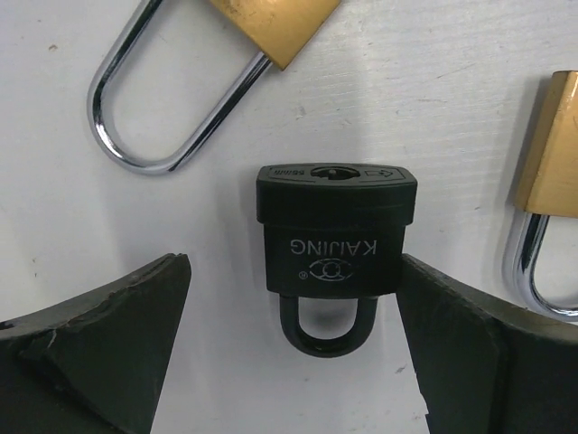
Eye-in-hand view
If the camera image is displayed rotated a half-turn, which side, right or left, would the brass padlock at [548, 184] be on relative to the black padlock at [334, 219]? Left
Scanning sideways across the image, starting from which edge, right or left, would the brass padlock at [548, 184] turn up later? Left
